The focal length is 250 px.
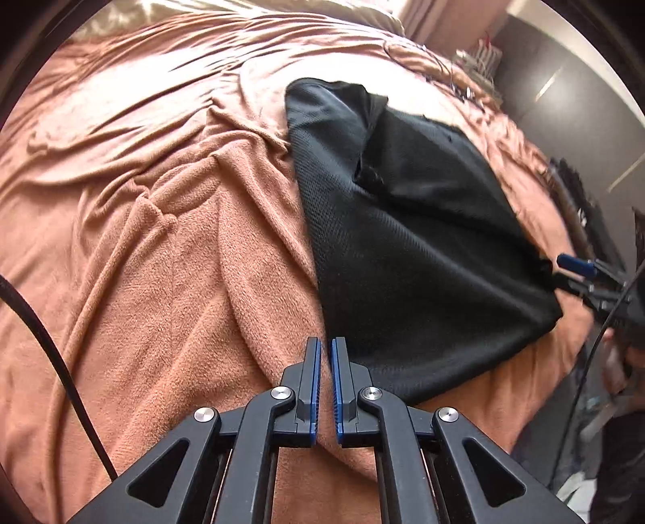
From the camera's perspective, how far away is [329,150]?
14.7cm

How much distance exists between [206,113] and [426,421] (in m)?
0.25

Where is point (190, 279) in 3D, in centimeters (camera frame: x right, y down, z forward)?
(-6.5, 0.0, 10.9)

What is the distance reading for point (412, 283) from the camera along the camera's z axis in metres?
0.12

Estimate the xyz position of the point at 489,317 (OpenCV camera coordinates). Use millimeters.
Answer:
(104, 24, 128)

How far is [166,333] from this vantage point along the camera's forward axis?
9.6 cm

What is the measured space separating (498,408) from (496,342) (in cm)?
4.6

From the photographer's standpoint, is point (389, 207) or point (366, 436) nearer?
point (366, 436)

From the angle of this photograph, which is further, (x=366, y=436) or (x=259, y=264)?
(x=259, y=264)

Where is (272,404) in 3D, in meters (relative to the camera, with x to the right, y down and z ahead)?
(-0.016, 0.039, 0.068)

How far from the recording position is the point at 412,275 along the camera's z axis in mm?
121

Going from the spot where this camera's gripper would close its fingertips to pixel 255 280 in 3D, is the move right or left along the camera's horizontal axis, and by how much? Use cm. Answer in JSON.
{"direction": "left", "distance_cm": 3.1}

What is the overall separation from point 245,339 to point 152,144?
0.16 meters

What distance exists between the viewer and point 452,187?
0.533 feet

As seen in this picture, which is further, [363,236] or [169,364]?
[363,236]

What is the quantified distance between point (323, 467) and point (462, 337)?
0.10 metres

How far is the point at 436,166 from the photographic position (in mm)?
169

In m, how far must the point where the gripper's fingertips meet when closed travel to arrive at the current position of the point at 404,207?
0.10

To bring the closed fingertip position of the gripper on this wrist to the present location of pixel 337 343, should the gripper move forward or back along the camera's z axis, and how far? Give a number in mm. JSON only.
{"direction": "back", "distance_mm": 28}

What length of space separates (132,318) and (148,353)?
0.02m

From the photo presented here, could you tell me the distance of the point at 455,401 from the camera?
113 millimetres

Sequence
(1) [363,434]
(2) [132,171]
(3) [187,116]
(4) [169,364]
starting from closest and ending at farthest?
1. (1) [363,434]
2. (4) [169,364]
3. (2) [132,171]
4. (3) [187,116]

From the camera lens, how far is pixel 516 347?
0.411ft

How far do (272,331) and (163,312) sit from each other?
2.15 inches

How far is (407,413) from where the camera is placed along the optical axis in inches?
2.52

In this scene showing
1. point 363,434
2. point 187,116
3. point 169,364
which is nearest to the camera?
point 363,434

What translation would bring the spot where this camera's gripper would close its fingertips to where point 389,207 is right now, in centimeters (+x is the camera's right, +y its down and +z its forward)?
(3.9, -7.7, 0.8)
